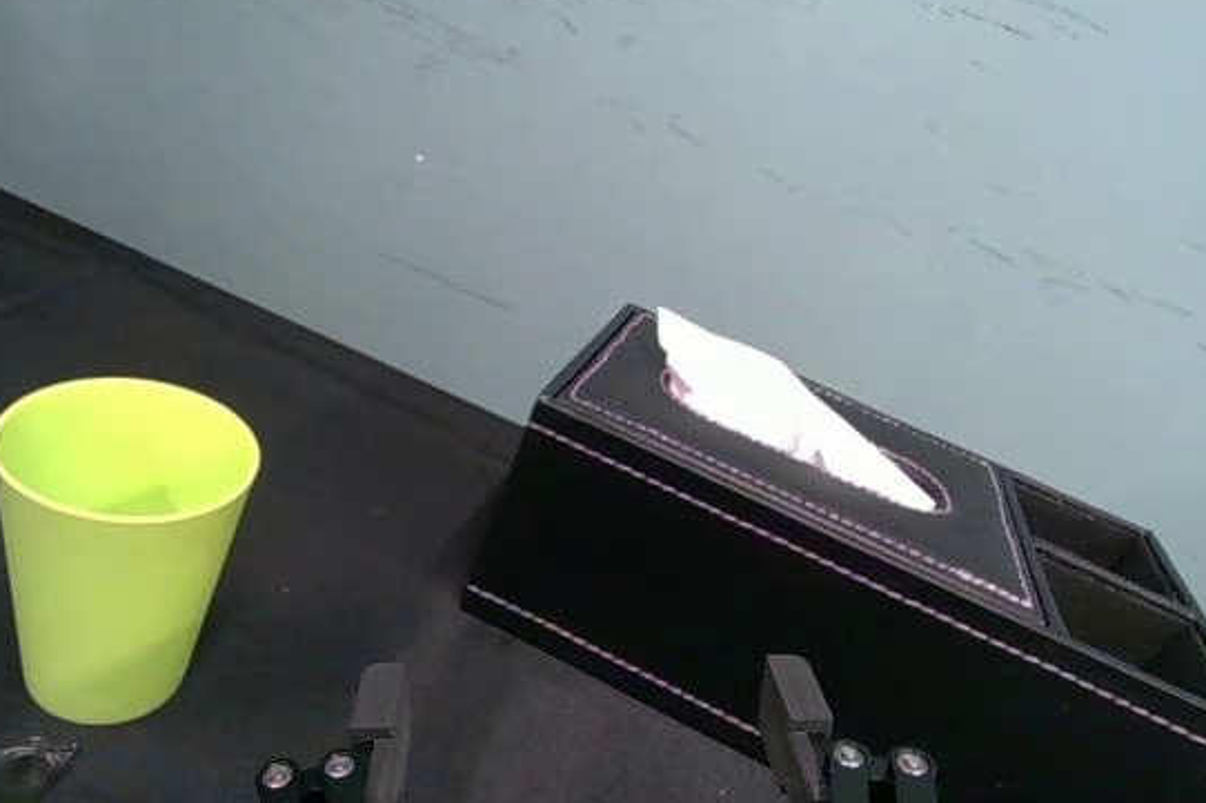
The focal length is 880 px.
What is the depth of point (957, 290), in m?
0.601
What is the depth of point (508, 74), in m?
0.654
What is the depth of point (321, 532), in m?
0.345
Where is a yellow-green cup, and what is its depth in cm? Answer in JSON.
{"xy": [123, 541], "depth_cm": 20.4}
